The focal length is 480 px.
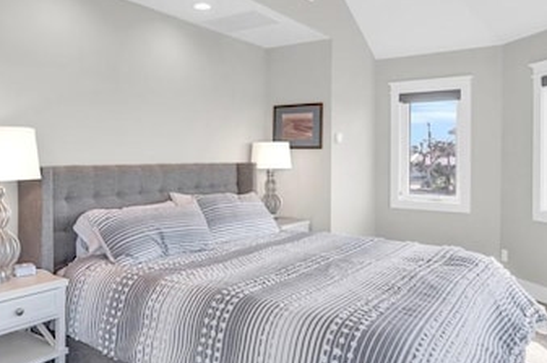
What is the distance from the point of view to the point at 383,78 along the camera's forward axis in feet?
18.6

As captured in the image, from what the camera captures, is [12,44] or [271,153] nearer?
[12,44]

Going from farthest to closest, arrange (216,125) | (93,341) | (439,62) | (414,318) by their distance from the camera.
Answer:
(439,62) → (216,125) → (93,341) → (414,318)

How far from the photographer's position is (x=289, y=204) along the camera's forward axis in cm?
515

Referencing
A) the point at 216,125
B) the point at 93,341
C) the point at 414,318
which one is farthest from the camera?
the point at 216,125

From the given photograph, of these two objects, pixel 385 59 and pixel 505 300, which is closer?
pixel 505 300

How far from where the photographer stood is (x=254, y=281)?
238 cm

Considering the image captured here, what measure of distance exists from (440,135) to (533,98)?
1000 millimetres

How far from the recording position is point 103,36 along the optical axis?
3.37 metres

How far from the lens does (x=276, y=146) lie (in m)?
4.69

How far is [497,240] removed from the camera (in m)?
5.26

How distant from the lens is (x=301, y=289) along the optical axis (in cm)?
229

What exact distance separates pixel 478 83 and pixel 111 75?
12.3 ft

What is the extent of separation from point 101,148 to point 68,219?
0.63 metres

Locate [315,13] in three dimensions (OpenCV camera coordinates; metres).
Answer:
(0.38, -1.59, 4.53)

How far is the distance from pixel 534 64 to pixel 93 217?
13.7 feet

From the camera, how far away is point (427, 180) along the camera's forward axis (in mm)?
5653

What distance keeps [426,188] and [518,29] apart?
1.85m

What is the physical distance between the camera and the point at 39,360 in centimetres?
238

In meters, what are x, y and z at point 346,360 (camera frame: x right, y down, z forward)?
(0.25, 0.63, 1.78)

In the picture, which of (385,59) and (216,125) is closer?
(216,125)

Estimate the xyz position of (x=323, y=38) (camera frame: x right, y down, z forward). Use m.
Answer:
(0.48, -1.43, 4.79)

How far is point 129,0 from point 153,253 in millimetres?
2007
